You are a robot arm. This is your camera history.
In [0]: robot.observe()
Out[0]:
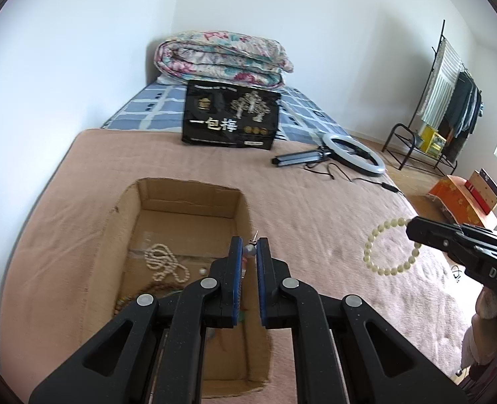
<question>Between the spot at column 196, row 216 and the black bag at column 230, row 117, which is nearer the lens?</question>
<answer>spot at column 196, row 216</answer>
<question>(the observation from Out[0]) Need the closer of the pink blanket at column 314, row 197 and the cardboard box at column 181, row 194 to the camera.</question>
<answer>cardboard box</answer>
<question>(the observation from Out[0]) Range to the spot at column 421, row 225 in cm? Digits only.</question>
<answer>11.8</answer>
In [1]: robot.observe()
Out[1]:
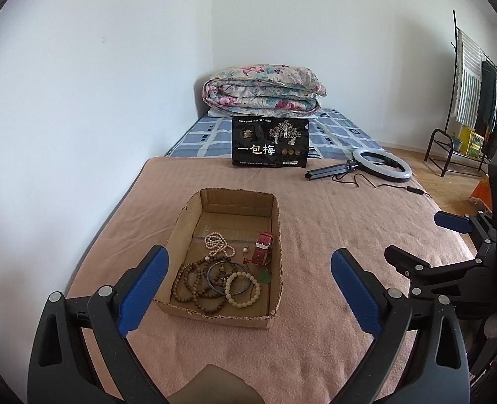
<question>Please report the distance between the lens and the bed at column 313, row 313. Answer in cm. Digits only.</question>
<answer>27.2</answer>
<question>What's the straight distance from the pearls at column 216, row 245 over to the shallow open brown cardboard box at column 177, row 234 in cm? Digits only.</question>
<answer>7.6</answer>
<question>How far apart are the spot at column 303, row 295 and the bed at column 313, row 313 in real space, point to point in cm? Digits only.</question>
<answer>3.7</answer>
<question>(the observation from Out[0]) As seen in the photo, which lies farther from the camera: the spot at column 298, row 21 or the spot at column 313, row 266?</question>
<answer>spot at column 298, row 21</answer>
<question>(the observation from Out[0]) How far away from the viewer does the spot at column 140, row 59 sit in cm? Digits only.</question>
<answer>66.8</answer>
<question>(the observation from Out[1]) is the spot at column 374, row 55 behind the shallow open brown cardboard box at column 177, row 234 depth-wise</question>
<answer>Yes.</answer>
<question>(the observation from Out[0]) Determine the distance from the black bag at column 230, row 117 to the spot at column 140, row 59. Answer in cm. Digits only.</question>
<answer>67.2</answer>
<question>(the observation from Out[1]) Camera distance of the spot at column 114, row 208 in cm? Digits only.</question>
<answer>47.1</answer>
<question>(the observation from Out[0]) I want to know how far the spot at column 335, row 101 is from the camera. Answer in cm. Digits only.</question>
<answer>158.5</answer>
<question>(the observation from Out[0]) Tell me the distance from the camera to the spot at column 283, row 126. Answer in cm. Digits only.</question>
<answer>71.0</answer>
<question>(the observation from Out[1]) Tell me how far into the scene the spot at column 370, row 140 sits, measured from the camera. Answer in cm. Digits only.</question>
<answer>93.1</answer>
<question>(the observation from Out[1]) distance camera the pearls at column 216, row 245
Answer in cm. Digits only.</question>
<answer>37.6</answer>
